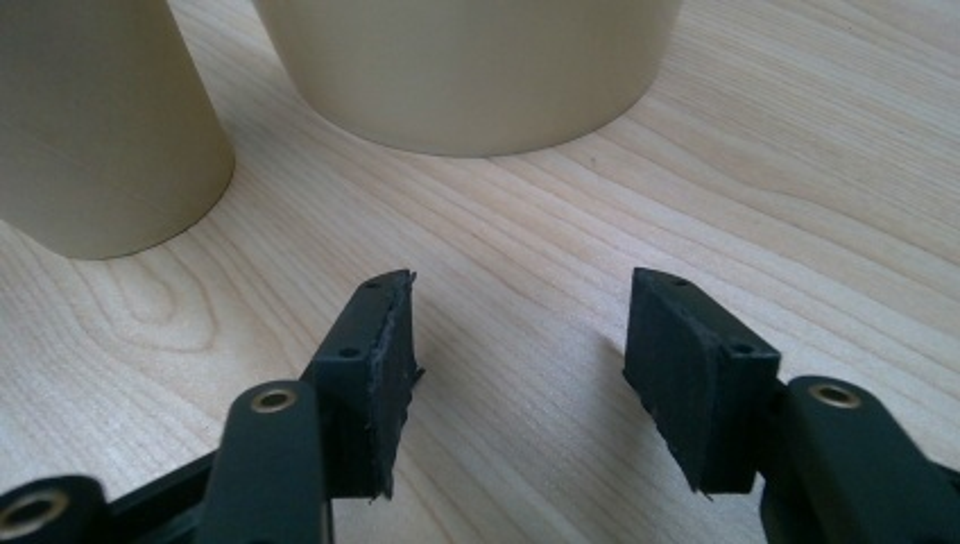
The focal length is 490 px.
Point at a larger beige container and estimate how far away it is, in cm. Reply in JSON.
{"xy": [442, 75], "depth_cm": 12.2}
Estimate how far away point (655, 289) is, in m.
0.083
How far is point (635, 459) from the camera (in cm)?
9.9
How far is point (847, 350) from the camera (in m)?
0.112
